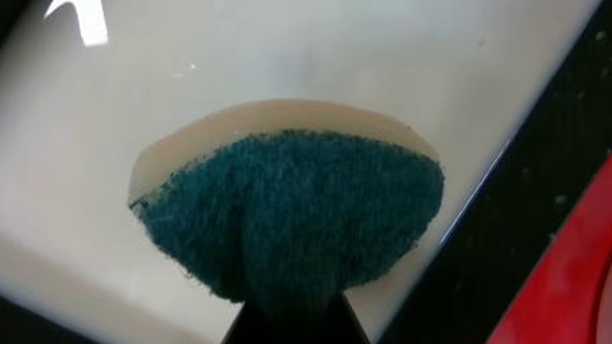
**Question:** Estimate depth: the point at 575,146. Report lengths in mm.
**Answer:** About 151mm.

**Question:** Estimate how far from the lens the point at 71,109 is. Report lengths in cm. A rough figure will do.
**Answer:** About 14cm.

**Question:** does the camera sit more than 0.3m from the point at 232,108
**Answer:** No.

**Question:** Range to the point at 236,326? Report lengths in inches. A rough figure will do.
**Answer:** About 3in.

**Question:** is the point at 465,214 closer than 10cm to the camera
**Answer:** No.

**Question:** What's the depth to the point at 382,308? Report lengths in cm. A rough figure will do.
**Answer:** About 18cm.

